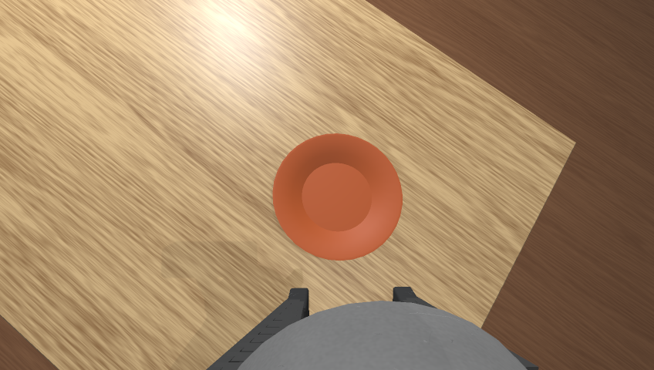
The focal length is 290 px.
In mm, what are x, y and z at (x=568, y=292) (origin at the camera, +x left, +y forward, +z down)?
(-841, 1015, 375)

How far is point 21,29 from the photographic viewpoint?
0.383 meters

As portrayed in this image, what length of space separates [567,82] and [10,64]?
1736 mm

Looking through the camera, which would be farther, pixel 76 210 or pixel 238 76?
pixel 238 76

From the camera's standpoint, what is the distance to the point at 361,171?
0.369 meters

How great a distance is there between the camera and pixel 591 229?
3.576ft

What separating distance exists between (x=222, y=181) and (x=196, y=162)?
4.1 centimetres

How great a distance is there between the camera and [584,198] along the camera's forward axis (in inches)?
44.24

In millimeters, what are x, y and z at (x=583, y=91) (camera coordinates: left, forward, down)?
(-1119, 1269, -409)

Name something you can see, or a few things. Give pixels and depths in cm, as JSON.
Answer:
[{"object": "plate", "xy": [337, 196], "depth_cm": 35.8}]

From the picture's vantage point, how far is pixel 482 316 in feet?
1.113

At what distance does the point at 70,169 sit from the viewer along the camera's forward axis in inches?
13.37

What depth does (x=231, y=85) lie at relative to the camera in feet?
1.280

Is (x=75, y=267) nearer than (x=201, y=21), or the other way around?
(x=75, y=267)

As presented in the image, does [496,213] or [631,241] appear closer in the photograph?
[496,213]

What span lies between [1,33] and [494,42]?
1553 mm

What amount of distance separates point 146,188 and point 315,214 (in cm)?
20.2

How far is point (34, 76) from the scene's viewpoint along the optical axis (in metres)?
0.366
